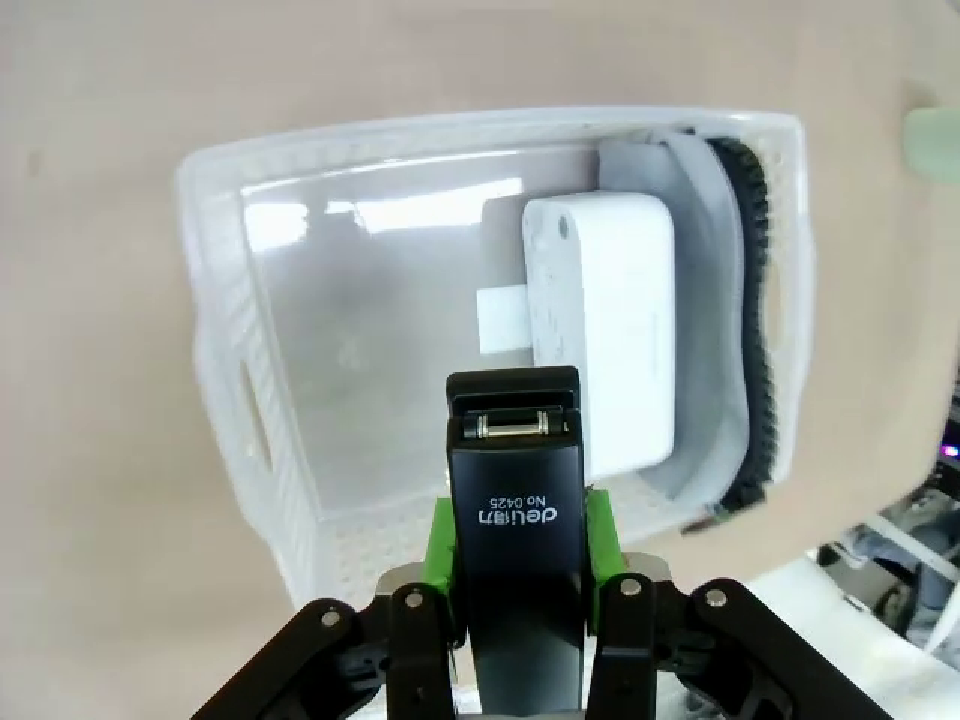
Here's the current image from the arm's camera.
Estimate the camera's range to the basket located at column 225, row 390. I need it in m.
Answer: Around 0.189 metres
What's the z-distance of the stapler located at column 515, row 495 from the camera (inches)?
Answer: Around 4.5 inches
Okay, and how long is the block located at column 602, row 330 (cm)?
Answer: Around 13.2 centimetres
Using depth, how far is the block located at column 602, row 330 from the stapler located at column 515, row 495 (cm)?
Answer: Around 13.0 centimetres
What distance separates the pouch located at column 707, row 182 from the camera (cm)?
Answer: Around 20.8 centimetres
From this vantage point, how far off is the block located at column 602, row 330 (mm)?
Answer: Around 227 millimetres
